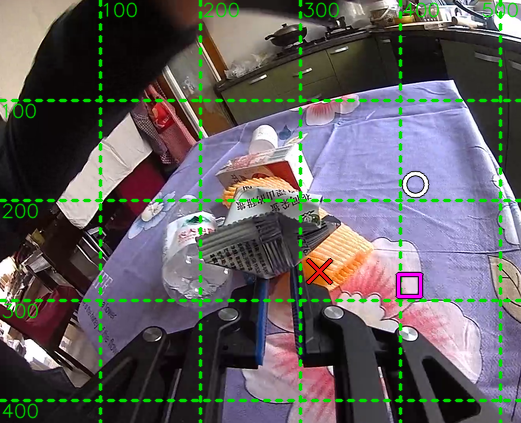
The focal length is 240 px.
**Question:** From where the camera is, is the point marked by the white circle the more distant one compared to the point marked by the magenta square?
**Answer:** Yes.

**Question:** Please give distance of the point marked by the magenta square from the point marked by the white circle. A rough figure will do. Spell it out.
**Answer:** Four inches.

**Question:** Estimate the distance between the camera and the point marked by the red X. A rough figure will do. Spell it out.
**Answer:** Six inches.

